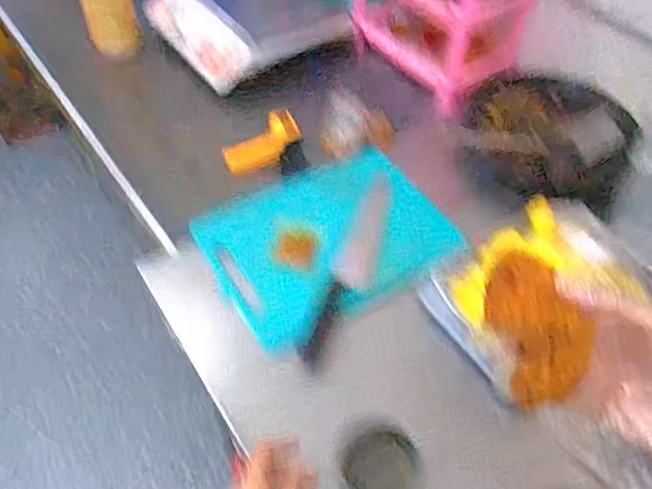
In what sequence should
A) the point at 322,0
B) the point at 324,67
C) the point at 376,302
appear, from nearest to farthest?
the point at 376,302 < the point at 324,67 < the point at 322,0

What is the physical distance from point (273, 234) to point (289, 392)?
22.6cm

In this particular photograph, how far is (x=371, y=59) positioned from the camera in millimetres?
1097

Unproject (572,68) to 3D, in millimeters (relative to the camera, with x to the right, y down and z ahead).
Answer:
(420, -300, 931)

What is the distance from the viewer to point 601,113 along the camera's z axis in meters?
0.875

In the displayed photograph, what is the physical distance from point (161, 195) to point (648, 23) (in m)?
0.922

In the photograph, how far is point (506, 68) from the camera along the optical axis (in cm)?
102.1

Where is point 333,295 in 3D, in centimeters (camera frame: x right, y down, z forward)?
(1.0, 6.8, 73.4)

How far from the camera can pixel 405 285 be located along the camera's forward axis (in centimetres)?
72.4

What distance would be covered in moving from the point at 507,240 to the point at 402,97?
452 millimetres

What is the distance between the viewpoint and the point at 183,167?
116.7 cm

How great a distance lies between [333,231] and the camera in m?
0.786

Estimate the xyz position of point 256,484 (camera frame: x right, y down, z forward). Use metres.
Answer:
(-0.052, 0.181, 0.418)

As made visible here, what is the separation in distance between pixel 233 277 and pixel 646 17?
0.707 meters

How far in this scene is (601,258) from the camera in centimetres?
70.0

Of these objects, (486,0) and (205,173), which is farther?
(205,173)

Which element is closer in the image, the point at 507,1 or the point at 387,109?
the point at 507,1

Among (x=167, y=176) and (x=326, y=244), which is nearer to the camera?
(x=326, y=244)

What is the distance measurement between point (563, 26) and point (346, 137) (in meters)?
0.412

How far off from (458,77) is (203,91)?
515 mm

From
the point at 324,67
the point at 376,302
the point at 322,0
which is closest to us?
the point at 376,302

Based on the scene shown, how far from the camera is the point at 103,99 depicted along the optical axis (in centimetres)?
110.7

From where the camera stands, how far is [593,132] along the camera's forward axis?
85.3 cm
